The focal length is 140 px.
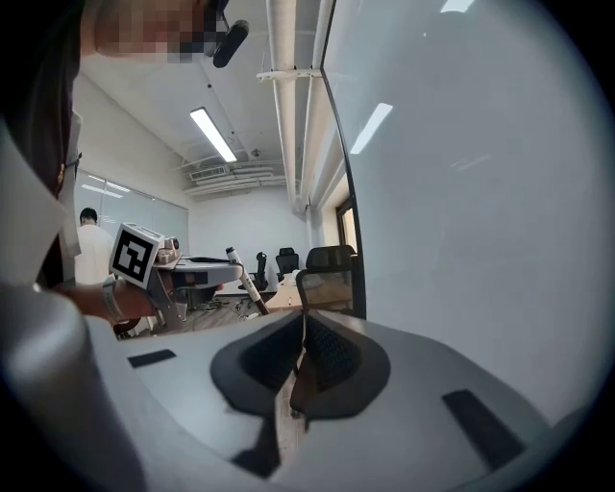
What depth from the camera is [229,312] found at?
238.6cm

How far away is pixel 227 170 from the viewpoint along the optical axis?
2.74 meters

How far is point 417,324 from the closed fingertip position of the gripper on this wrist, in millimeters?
140

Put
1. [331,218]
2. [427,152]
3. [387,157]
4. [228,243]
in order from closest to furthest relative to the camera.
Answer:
[427,152] → [387,157] → [331,218] → [228,243]

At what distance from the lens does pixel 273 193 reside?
3.35m

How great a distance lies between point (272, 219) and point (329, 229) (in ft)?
5.01

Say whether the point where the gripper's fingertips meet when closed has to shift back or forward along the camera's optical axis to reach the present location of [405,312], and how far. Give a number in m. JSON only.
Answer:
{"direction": "forward", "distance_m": 0.043}

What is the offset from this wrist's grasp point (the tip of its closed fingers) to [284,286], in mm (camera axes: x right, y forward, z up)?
(-246, 1441, -451)

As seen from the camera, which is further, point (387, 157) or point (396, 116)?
point (387, 157)

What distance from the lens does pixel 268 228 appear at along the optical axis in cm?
328.0

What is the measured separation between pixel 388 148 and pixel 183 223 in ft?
13.71

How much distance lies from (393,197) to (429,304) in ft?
0.42

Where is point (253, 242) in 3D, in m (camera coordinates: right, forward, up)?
(-1.261, 3.232, -0.036)

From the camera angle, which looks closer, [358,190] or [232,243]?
[358,190]

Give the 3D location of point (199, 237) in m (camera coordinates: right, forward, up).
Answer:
(-2.701, 3.135, 0.080)

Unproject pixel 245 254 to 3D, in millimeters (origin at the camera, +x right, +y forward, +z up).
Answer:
(-1441, 3199, -303)

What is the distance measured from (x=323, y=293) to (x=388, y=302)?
2.743 ft

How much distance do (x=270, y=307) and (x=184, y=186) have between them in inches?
151.26

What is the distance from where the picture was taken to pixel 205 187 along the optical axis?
2910 mm

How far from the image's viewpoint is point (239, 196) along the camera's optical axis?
3289 mm

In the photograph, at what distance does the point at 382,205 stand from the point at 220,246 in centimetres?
370.5

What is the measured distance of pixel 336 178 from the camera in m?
1.49

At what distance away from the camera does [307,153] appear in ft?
3.86

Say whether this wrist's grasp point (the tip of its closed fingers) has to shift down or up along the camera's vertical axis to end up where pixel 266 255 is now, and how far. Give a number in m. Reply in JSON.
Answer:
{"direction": "down", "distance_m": 0.266}

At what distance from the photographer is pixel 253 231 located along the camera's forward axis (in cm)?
325.2

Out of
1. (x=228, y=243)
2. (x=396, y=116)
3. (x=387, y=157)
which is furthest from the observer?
(x=228, y=243)

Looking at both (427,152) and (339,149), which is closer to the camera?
(427,152)
